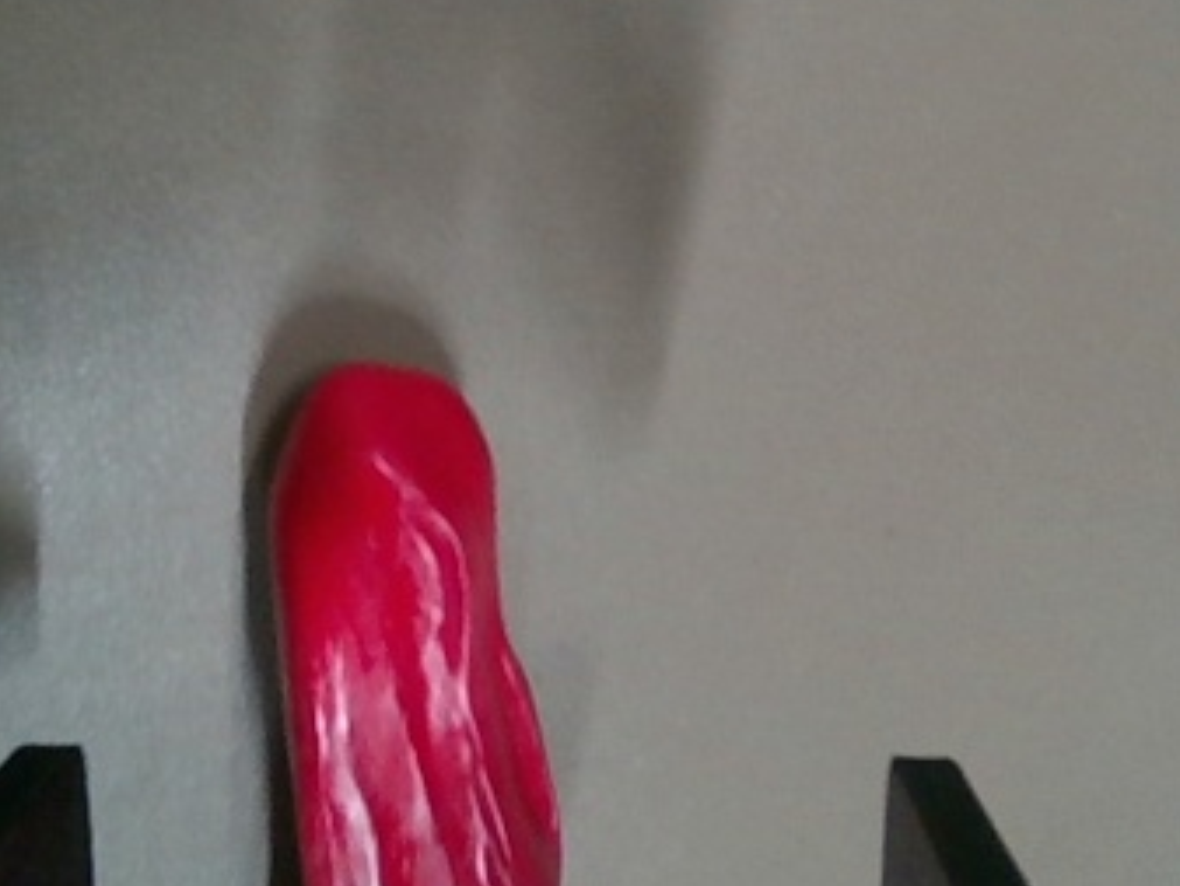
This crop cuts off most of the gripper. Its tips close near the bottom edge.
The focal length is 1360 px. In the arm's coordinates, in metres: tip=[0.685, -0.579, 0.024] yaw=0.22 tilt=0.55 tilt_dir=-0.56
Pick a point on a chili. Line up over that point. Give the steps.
Chili: pixel (418, 800)
Spot straight below the gripper: (482, 867)
Gap right in the picture ≈ -0.006 m
Gap up in the picture ≈ 0.013 m
Picture right, in the arm's axes = (cos(yaw), sin(yaw)) = (cos(0.22), sin(0.22)) = (0.976, 0.218)
Picture up, in the arm's axes = (-sin(yaw), cos(yaw)) = (-0.218, 0.976)
Move = gap right × picture right + gap up × picture up = -0.006 × (0.976, 0.218) + 0.013 × (-0.218, 0.976) = (-0.009, 0.011) m
Target = tip + move = (0.685, -0.579) + (-0.009, 0.011) = (0.676, -0.568) m
Distance to move = √((-0.009)² + 0.011²) = 0.014 m
Lined up before moving (within 0.02 m)? 0.014 < 0.02, so yes
